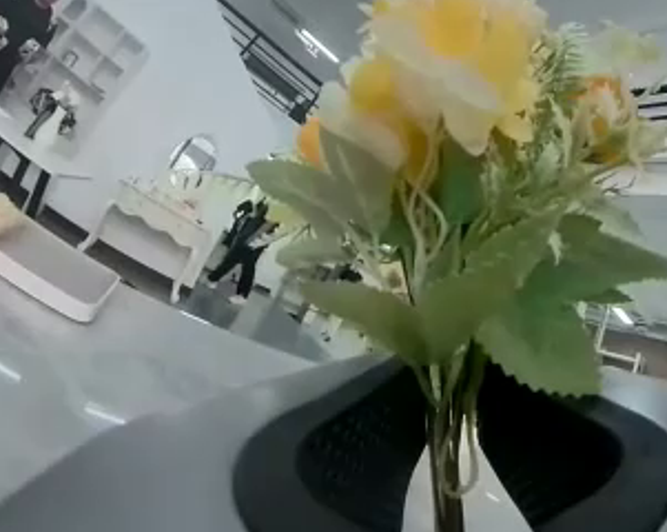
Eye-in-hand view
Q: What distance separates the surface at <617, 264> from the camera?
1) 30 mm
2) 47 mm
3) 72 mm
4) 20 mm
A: 3)
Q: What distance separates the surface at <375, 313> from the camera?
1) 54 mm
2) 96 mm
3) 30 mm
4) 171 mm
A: 2)
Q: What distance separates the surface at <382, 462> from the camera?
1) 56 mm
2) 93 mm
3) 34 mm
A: 2)
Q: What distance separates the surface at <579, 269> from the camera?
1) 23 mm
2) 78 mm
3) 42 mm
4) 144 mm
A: 2)
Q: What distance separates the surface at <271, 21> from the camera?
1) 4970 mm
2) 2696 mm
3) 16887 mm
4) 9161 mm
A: 1)
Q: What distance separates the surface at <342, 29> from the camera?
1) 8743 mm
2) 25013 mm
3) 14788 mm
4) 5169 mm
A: 4)
